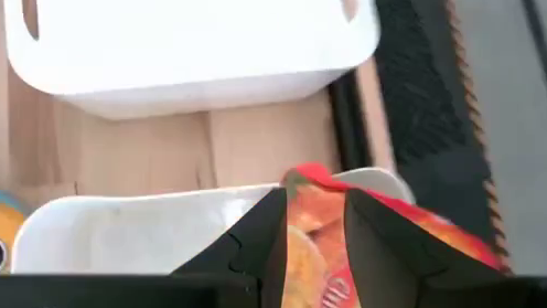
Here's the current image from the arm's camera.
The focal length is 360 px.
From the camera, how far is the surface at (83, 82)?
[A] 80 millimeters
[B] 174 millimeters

B

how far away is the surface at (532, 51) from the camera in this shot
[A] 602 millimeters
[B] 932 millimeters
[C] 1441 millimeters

C

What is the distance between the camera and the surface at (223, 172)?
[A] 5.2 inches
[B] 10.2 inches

B

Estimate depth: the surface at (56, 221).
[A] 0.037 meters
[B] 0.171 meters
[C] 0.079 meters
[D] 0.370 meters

B

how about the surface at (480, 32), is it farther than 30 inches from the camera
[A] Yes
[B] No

A

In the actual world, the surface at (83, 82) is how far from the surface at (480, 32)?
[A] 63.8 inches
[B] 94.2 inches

A

